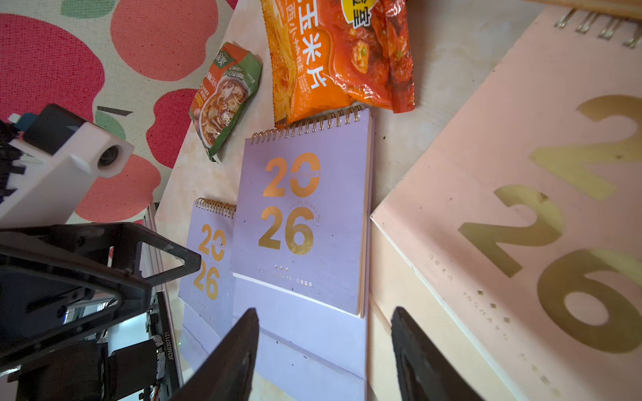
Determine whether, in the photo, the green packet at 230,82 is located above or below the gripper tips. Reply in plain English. The green packet at 230,82 appears above the gripper tips in the photo.
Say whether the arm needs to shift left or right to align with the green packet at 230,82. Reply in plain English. Left, I think.
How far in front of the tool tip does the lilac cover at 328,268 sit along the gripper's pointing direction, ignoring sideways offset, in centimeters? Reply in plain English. Still 6.6 centimetres.
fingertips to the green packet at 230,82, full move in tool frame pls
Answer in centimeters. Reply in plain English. Using the gripper's own axes, the move from the fingertips to the green packet at 230,82 is 12.6 centimetres to the left, 7.8 centimetres up and 26.9 centimetres forward.
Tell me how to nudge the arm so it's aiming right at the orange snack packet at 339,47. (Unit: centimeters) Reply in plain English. 1.0 centimetres to the right and 10.2 centimetres up, roughly.
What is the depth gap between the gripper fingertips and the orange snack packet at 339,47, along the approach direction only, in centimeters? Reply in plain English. 11.4 centimetres forward.
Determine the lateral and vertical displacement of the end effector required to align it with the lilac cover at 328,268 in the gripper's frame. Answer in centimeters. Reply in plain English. In the gripper's own frame, pointing the fingers straight at the lilac cover at 328,268 calls for a shift of 0.4 centimetres to the right and 3.5 centimetres down.
